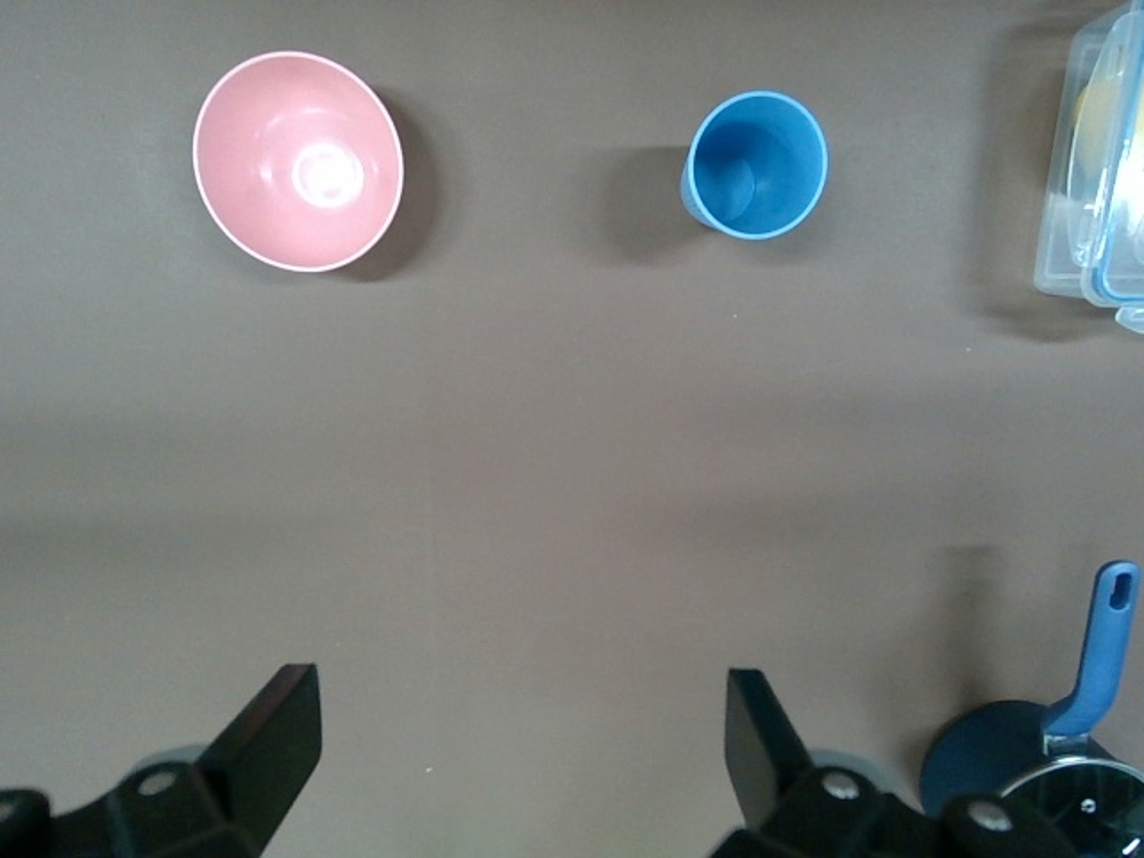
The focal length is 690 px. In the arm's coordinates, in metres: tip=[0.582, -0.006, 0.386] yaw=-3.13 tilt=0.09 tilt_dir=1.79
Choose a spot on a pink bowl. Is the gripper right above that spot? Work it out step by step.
Pink bowl: pixel (299, 170)
Spot straight below the gripper: (548, 408)
Offset right in the image: about -0.172 m
Offset up in the image: about 0.176 m
Image right, in the arm's axes = (cos(yaw), sin(yaw)) = (cos(-3.13), sin(-3.13)) = (-1.000, -0.012)
Image up, in the arm's axes = (-sin(yaw), cos(yaw)) = (0.012, -1.000)
Move = offset right * image right + offset up * image up = -0.172 * (-1.000, -0.012) + 0.176 * (0.012, -1.000) = (0.174, -0.174) m
Goal = tip + move = (0.582, -0.006) + (0.174, -0.174) = (0.756, -0.180) m
Distance to move = sqrt(0.174^2 + (-0.174)^2) = 0.246 m
Lined up (within 0.02 m)? 0.246 >= 0.02, so no
